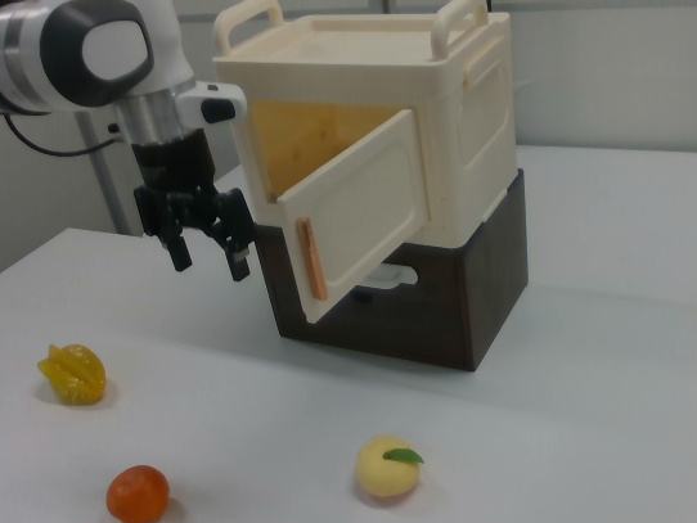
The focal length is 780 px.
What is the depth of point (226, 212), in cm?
81.0
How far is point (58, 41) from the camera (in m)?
0.644
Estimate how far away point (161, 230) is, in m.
0.884
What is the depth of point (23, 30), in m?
0.651
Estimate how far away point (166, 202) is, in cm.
85.4
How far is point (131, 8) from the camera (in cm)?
70.3
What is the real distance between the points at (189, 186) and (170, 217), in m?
0.062
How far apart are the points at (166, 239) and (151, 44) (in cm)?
23.4
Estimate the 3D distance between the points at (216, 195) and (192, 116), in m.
0.087
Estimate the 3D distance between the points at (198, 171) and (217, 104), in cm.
7.3
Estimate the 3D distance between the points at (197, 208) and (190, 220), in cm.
1.5
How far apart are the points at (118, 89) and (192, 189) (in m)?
0.148
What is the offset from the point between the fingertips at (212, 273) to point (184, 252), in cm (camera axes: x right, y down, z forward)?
-3.7, -2.5, 1.7
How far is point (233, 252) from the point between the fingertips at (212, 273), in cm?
6.3
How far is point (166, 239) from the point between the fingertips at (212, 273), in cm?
6.4
